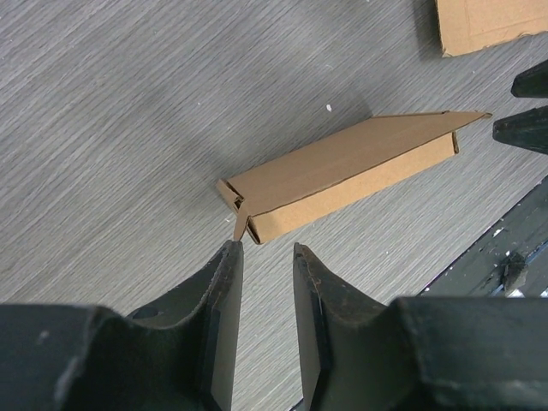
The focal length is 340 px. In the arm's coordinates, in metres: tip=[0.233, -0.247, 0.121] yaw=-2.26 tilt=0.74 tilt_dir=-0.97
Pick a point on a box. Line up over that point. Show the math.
Box: at (286, 193)
Going straight down, the gripper lands at: (255, 234)
Offset right in the picture ≈ 0.013 m
Offset up in the picture ≈ 0.022 m
Picture right, in the arm's axes = (cos(yaw), sin(yaw)) = (cos(-2.26), sin(-2.26)) = (-0.636, -0.772)
Picture up, in the arm's axes = (-sin(yaw), cos(yaw)) = (0.772, -0.636)
Move = offset right × picture right + offset up × picture up = 0.013 × (-0.636, -0.772) + 0.022 × (0.772, -0.636) = (0.009, -0.024) m
Target = tip + move = (0.233, -0.247) + (0.009, -0.024) = (0.242, -0.271) m
Length of the move = √(0.009² + (-0.024)²) = 0.026 m
Lined up before moving (within 0.02 m)? 0.026 ≥ 0.02, so no
